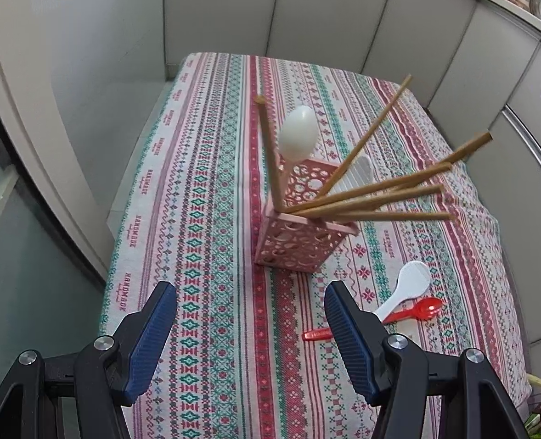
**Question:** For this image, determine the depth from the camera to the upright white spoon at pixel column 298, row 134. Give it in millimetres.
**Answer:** 242

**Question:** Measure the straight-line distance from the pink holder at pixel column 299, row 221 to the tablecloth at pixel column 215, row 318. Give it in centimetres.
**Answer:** 12.9

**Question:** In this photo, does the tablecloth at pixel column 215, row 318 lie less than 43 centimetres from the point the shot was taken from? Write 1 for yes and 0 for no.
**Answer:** 1

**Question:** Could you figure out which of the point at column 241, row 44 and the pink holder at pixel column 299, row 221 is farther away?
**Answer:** point at column 241, row 44

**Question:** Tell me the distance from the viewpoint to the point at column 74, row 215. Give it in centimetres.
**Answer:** 27.2

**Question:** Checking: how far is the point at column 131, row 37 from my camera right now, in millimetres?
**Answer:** 583

